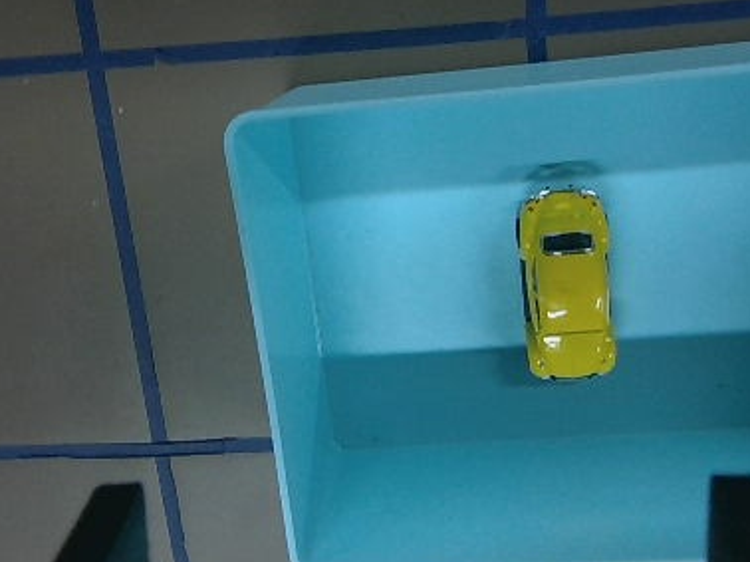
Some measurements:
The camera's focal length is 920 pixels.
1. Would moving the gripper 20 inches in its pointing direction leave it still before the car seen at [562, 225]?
Nope
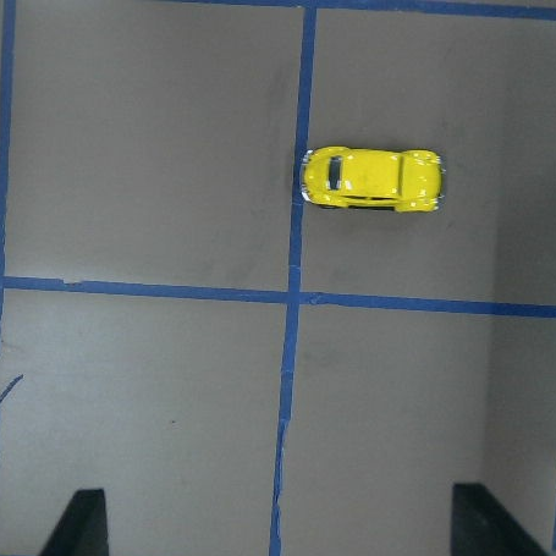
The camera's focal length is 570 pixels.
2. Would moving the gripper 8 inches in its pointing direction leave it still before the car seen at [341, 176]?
Yep
